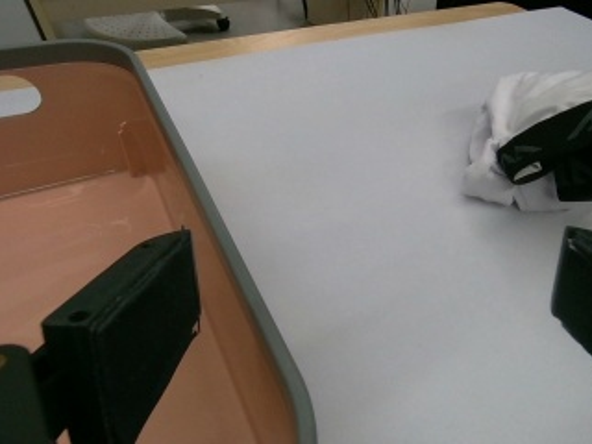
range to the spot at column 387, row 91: 38.3cm
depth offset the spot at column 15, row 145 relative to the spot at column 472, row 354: 5.7cm
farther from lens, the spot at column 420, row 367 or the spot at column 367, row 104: the spot at column 367, row 104
